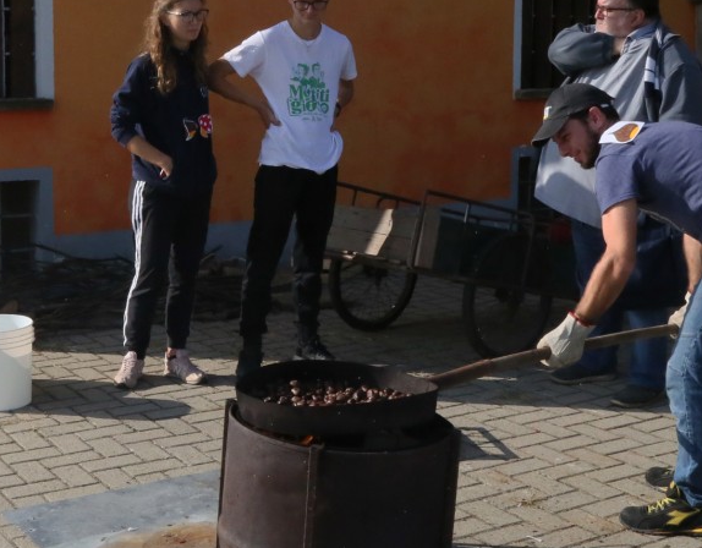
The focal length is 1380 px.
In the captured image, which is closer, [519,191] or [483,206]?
[483,206]

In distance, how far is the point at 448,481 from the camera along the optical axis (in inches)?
179

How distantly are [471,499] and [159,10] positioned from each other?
2.87 meters

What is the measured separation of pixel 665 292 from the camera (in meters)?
6.90

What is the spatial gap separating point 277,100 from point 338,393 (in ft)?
9.20

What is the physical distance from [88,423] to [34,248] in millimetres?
3361

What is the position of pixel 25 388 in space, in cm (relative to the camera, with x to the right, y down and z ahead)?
(-159, 56, 679)

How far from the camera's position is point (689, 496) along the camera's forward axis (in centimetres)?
531

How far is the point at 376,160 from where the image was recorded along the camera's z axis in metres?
11.0

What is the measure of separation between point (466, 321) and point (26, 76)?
364cm

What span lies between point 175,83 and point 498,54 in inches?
210

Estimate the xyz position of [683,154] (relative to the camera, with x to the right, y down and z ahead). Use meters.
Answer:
(1.20, -0.43, 4.95)

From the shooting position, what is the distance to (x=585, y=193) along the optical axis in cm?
714

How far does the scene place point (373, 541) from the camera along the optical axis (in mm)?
4398

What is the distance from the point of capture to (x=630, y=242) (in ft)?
15.5

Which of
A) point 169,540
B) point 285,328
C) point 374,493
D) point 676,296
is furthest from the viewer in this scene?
point 285,328

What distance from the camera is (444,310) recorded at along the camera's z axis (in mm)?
9308

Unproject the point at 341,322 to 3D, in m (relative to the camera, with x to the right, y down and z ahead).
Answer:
(-0.06, 0.31, 8.82)

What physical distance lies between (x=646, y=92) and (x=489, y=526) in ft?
8.37

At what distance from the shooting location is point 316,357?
755 cm

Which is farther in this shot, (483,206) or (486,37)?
(486,37)

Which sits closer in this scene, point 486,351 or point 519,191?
point 486,351

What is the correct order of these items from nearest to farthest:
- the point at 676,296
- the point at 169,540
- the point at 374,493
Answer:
the point at 374,493, the point at 169,540, the point at 676,296
